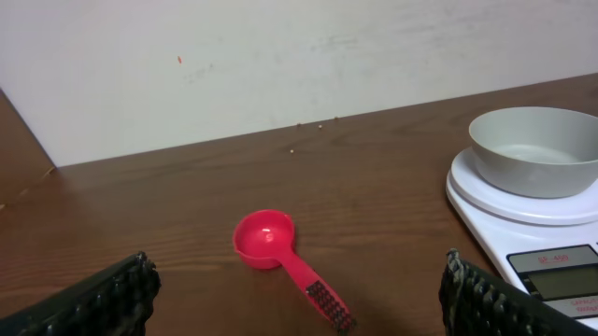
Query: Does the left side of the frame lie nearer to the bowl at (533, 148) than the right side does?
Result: No.
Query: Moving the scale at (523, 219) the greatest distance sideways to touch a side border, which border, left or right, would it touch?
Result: Left.
